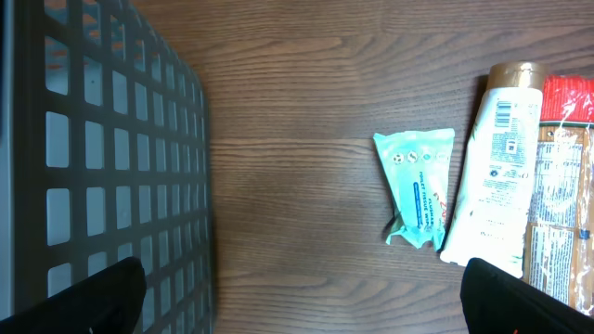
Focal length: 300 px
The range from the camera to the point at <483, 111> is 31.1 cm.
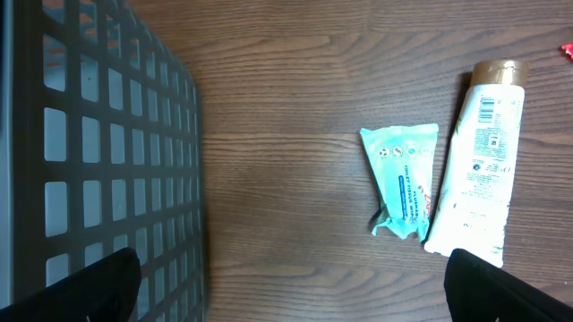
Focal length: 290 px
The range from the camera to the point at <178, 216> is 28.3 cm.
